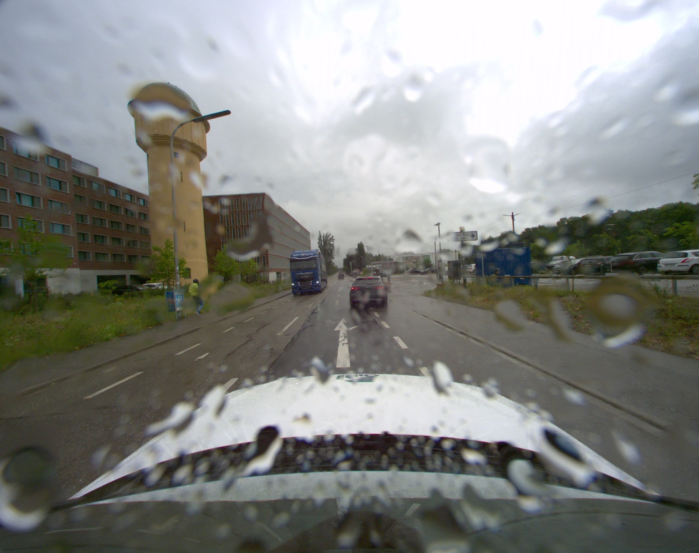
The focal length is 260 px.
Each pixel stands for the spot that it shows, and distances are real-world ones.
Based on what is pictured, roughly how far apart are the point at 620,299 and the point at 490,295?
185 inches

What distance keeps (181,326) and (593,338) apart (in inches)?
463

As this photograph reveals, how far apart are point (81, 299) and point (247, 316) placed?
1089 centimetres

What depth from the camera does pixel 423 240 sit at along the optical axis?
1438 cm

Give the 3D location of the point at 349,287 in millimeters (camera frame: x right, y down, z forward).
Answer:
(-229, 534, 11536)

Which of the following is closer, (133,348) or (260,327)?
(133,348)

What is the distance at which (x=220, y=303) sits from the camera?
15928 millimetres

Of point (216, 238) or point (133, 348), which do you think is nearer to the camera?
point (133, 348)

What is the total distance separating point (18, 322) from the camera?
608 cm

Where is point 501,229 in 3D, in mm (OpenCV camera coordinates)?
(7537, -2316, 13432)

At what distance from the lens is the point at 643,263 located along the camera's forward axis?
18125 millimetres

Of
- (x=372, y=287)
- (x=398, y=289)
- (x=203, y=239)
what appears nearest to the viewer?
(x=372, y=287)

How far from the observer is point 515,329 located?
6043 millimetres

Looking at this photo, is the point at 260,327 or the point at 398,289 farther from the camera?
the point at 398,289

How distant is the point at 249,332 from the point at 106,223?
5809cm

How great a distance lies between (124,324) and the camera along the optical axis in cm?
851

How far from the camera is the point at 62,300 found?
15050 mm

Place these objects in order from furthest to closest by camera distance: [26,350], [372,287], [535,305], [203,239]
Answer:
[203,239]
[372,287]
[535,305]
[26,350]

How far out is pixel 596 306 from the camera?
6.21m

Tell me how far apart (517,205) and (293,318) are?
38.8 ft

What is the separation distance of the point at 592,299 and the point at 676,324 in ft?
6.29

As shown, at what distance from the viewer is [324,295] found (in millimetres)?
19977

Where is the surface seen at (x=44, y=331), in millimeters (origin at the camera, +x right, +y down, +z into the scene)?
(-8989, 1631, 7595)
